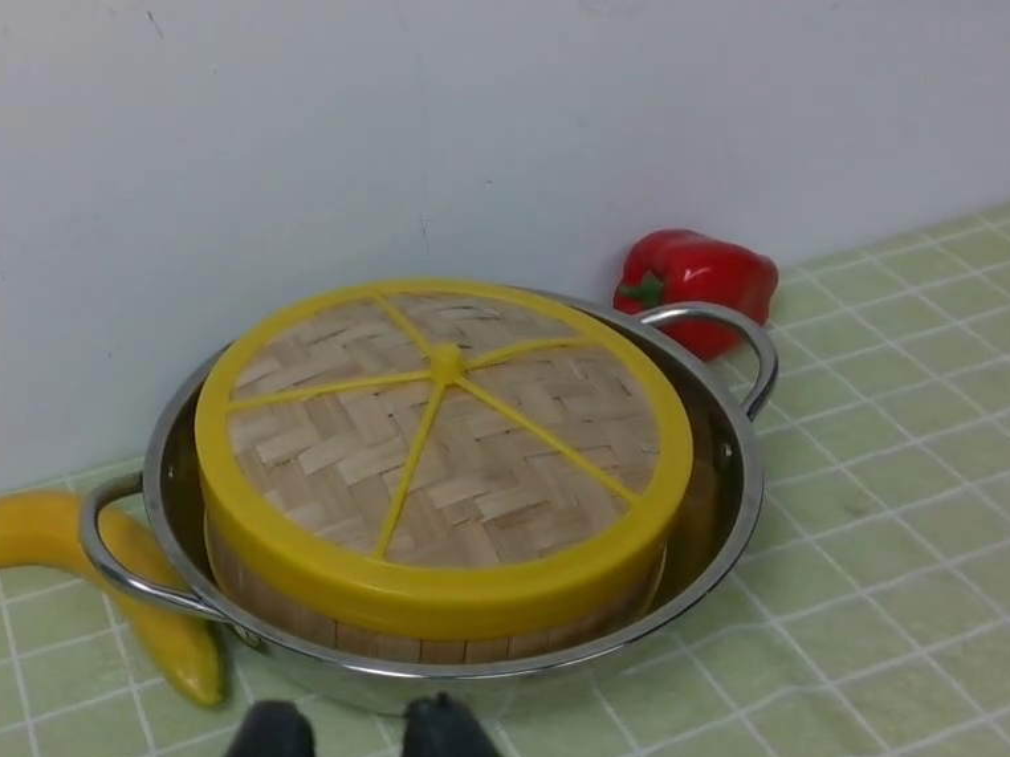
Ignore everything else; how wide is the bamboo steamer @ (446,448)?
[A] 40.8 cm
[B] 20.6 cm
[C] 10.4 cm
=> B
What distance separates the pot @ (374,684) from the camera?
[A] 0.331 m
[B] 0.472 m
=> B
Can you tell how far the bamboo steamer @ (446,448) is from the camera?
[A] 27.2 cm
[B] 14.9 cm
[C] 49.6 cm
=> C
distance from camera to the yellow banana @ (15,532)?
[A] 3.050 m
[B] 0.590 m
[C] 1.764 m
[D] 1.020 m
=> B
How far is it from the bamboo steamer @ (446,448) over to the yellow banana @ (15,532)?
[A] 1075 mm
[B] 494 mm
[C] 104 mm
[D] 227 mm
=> D
